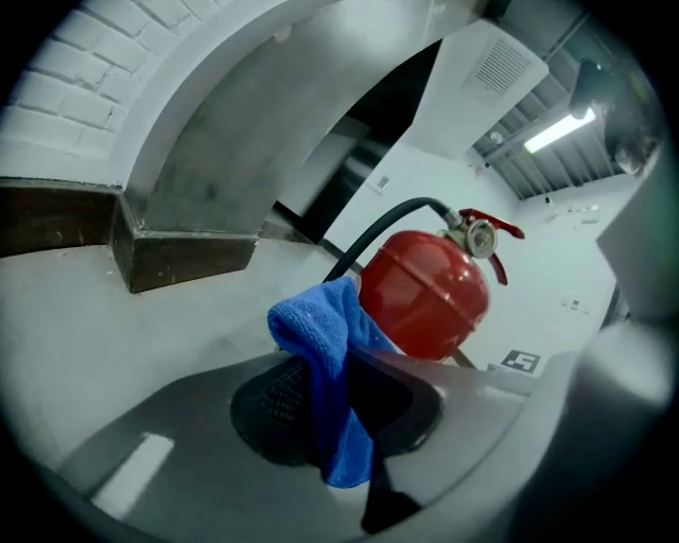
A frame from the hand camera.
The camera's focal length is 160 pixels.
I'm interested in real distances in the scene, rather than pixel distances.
- line length point (328, 185) to point (463, 145): 2.25 m
- line length point (270, 364) to point (213, 180): 0.39 m
- line length point (435, 167) to point (366, 149): 1.18 m
- viewer distance to point (463, 145): 1.69 m
- viewer distance to point (415, 221): 2.29 m
- point (270, 364) depth (from camera): 0.07 m
- shallower of point (366, 149) and point (213, 180): point (213, 180)
- point (435, 167) depth (from camera): 2.12 m
